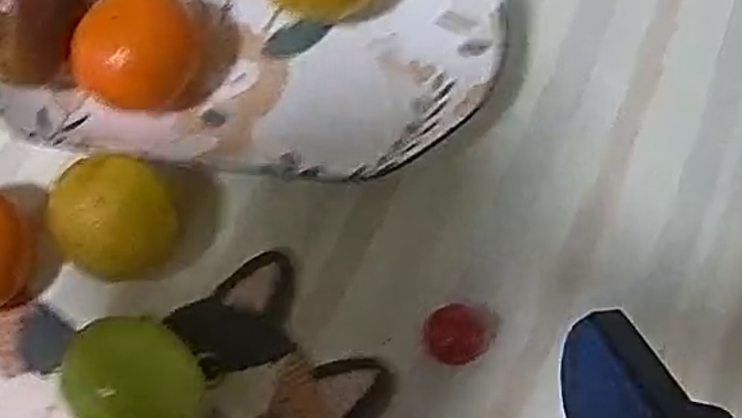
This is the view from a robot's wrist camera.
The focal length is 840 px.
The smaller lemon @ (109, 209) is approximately 59 millimeters in width.
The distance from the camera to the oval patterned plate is 396 millimeters.
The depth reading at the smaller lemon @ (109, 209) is 352 millimeters.
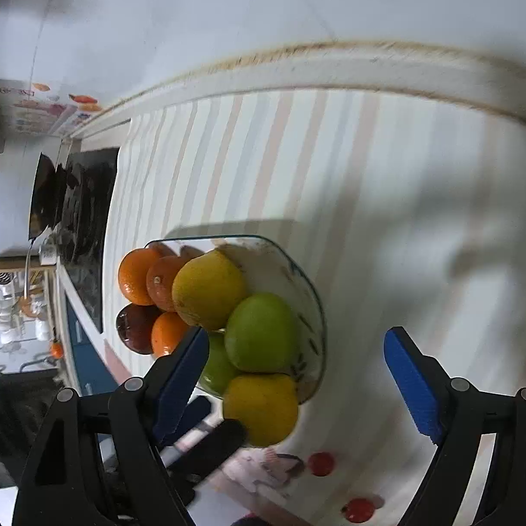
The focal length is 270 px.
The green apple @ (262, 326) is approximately 50 millimeters in width.
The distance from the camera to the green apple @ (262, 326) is 171 millimeters.
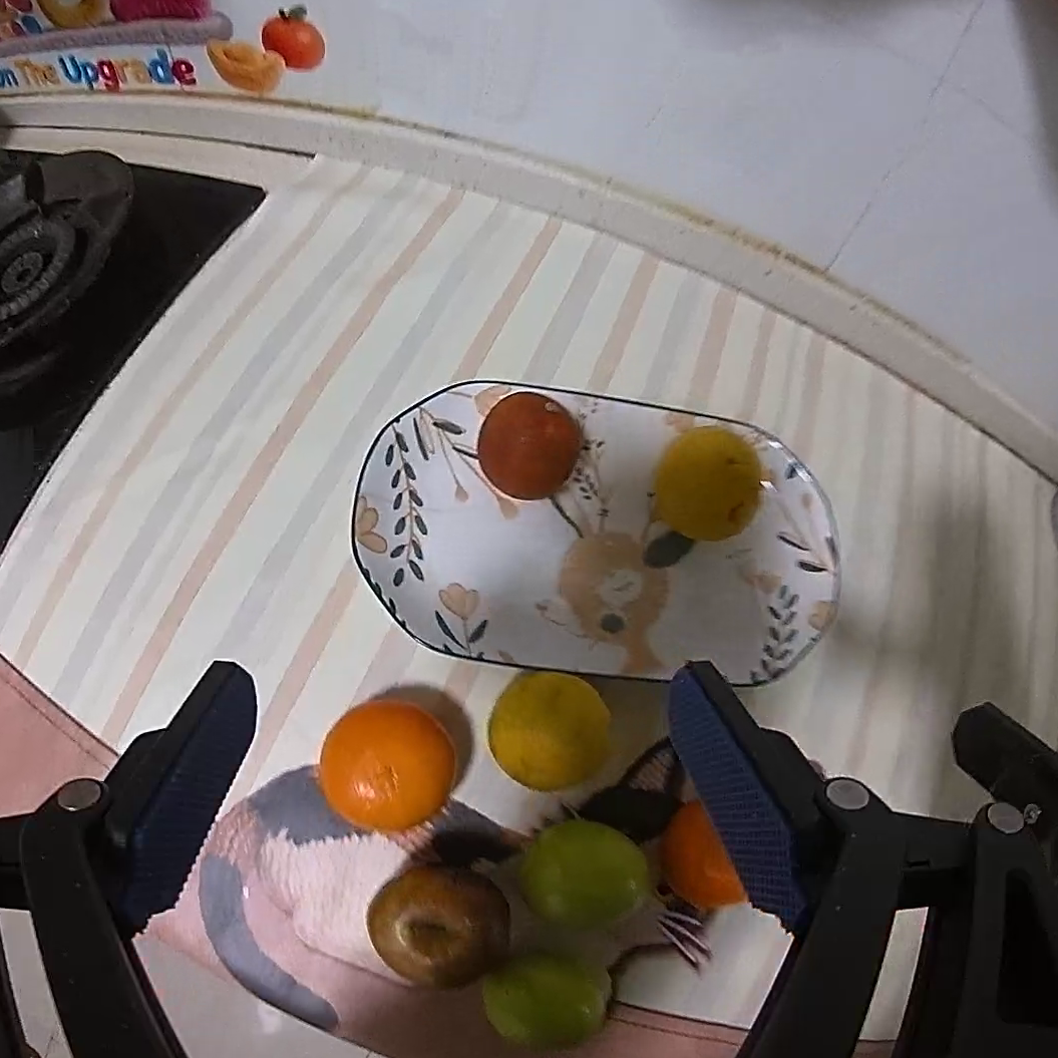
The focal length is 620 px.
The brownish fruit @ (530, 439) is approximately 51 millimeters in width.
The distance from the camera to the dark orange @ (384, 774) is 250 millimeters.
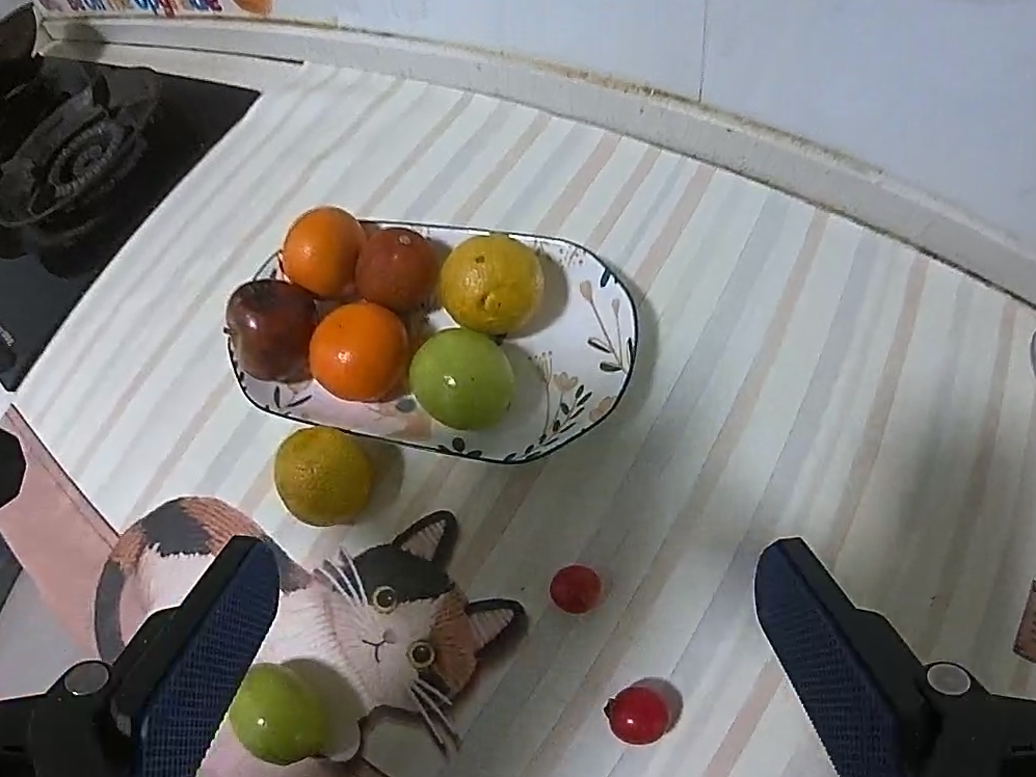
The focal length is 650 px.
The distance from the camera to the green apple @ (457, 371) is 353 millimeters.
